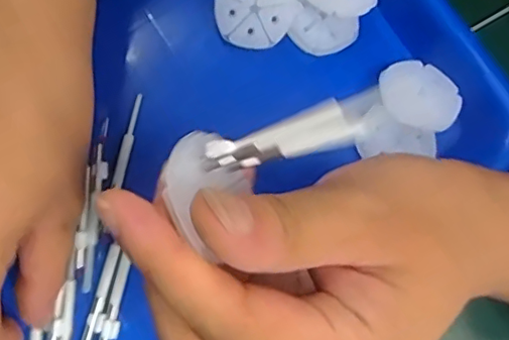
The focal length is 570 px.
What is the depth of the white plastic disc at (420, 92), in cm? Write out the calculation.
Edge pixels: (380, 97), (462, 97)
True size ≈ 3.9 cm
Size in pixels = 462 − 380 = 82 px
Distance from the camera = focal length × true size / size in pixels = 570 × 3.9 / 82 = 27.1 cm
